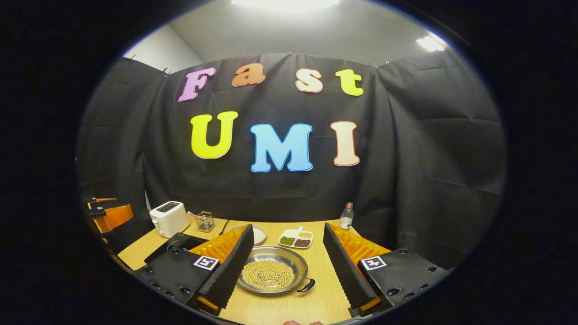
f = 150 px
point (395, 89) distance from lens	67.5 cm
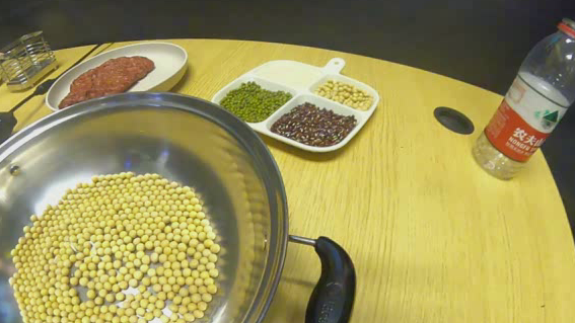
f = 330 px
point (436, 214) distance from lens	26.3 cm
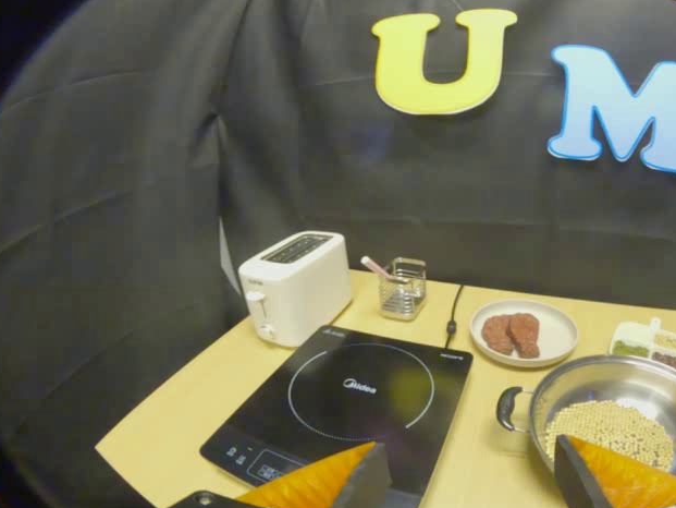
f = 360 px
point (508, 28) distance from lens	52.5 cm
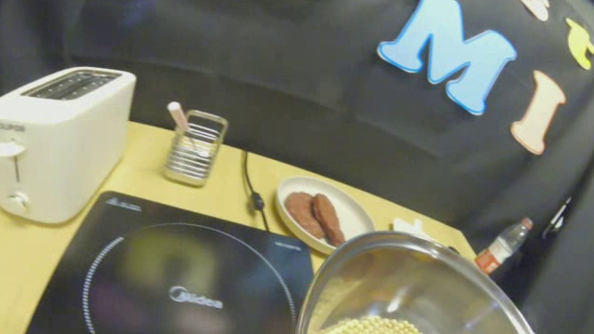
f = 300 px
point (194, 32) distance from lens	37.5 cm
